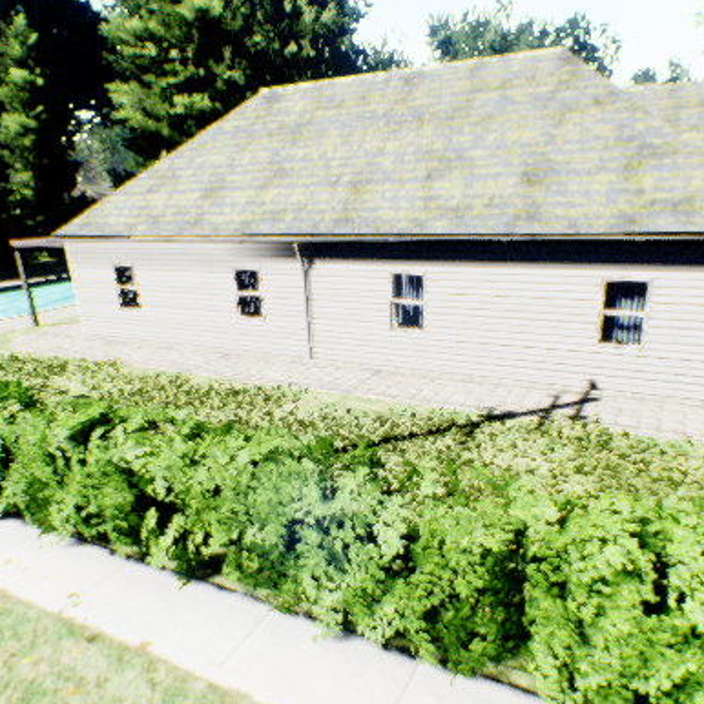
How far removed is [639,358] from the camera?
1261cm

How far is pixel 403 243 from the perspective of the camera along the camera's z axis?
14.2 metres

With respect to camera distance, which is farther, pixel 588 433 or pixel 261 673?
pixel 588 433

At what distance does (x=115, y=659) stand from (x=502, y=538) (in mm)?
4103

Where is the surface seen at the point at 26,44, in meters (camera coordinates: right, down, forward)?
(-23.48, -21.97, 44.60)

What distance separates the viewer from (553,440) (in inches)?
419

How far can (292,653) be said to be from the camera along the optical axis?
5.70 metres

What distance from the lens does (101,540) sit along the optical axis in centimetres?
789

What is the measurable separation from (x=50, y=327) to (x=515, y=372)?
58.7ft

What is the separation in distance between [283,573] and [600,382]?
9.30 metres

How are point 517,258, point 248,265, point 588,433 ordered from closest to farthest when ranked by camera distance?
point 588,433, point 517,258, point 248,265

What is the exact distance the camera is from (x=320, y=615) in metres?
6.22

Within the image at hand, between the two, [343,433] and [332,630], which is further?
[343,433]

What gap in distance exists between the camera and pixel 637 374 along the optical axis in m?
12.7

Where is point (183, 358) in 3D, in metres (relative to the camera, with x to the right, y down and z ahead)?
(-4.99, 0.25, 17.44)

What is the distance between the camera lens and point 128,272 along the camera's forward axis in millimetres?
19838

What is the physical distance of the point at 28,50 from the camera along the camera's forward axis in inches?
1723

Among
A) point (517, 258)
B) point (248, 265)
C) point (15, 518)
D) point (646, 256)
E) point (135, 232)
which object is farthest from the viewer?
point (135, 232)

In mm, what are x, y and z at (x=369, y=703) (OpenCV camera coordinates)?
(161, 3214, 5068)

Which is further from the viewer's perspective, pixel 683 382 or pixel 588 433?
pixel 683 382

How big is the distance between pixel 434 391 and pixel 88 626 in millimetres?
9041

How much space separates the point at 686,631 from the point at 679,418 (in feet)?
26.6

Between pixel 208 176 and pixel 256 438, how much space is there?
14.1 meters
